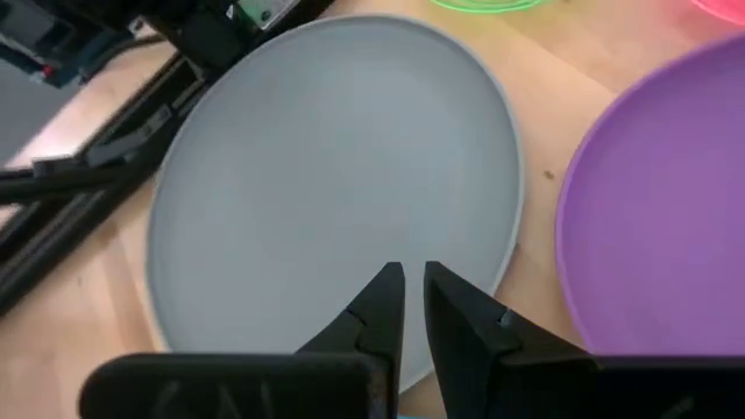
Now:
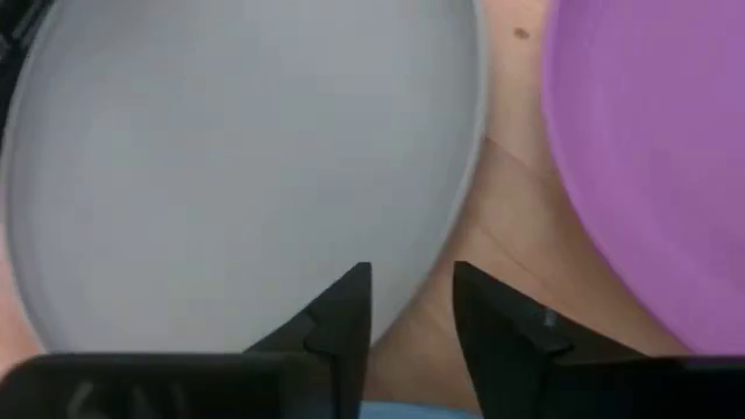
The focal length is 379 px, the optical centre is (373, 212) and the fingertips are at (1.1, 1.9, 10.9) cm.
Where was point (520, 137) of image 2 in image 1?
[541, 250]
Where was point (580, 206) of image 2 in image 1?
[572, 303]
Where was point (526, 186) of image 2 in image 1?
[541, 286]
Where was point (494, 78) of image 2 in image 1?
[526, 203]
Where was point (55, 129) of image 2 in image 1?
[191, 177]
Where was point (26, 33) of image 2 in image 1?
[183, 106]
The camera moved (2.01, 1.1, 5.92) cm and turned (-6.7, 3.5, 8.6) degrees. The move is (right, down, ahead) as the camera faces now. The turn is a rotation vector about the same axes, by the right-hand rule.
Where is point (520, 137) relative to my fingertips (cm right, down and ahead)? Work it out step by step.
Match in image 1: (541, 250)
Lens distortion: small
Corrected for the turn = (541, 250) rotated by (6.7, -3.5, -8.6) degrees = (514, 182)
Disparity in y = 182 − 137 = 45 px
Pixels from centre = 182 − 212 = -30 px
Depth = (focal length × move down − pixels from centre × move ahead) ÷ disparity = (379 × 1.1 − (-30) × 5.92) ÷ 45 = (416.9 − (-177.6)) ÷ 45 = 594.5 ÷ 45 = 13.2 cm
Right of the camera = (x − centre x) × depth ÷ focal length = (520 − 373) × 13.2 ÷ 379 = 5.1 cm
Down from the camera = (y − centre y) × depth ÷ focal length = (137 − 212) × 13.2 ÷ 379 = -2.6 cm
Offset = (right, down, depth) − fingertips = (5.1, -2.6, 13.2) − (1.1, 1.9, 10.9) = (4.0, -4.5, 2.3) cm
Between the fingers? no
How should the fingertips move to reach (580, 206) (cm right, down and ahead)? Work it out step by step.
Match in image 1: (572, 303)
Lens distortion: small, but there's too little parallax to triangulate reliably
Estimated depth ≈ 10.9 cm
Right of the camera = (x − centre x) × depth ÷ focal length = (580 − 373) × 10.9 ÷ 379 = 6.0 cm
Down from the camera = (y − centre y) × depth ÷ focal length = (206 − 212) × 10.9 ÷ 379 = -0.2 cm
Offset = (right, down, depth) − fingertips = (6.0, -0.2, 10.9) − (1.1, 1.9, 10.9) = (4.9, -2.1, 0.0) cm
Between the fingers? no
